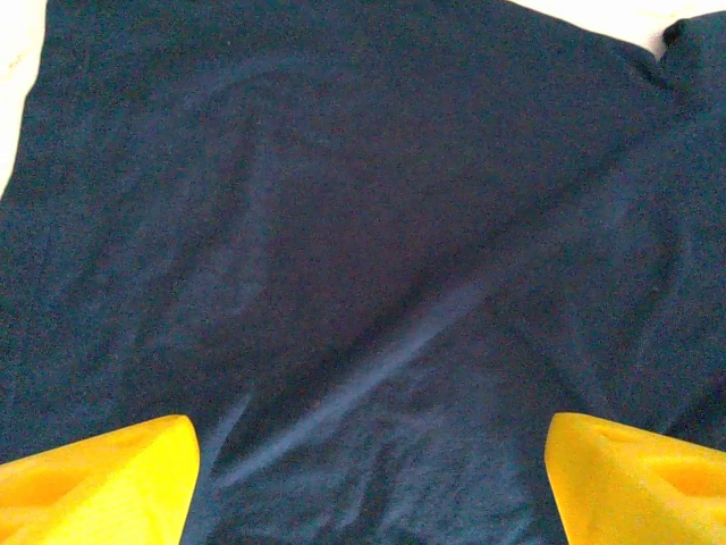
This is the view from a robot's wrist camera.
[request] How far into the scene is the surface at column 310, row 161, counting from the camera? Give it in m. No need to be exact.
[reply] The camera sees the surface at column 310, row 161 at a depth of 0.27 m.
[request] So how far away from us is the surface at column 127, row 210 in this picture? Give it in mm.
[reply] The depth of the surface at column 127, row 210 is 239 mm.
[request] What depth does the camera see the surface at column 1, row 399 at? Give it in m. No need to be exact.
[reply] In camera coordinates, the surface at column 1, row 399 has a depth of 0.22 m.
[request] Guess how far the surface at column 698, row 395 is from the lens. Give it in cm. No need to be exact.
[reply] Seen from the camera, the surface at column 698, row 395 lies at a depth of 33 cm.
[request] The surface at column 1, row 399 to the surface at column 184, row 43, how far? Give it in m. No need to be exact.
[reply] In the real scene, the surface at column 1, row 399 and the surface at column 184, row 43 are separated by 0.21 m, point to point.
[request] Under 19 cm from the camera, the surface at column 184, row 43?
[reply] No.
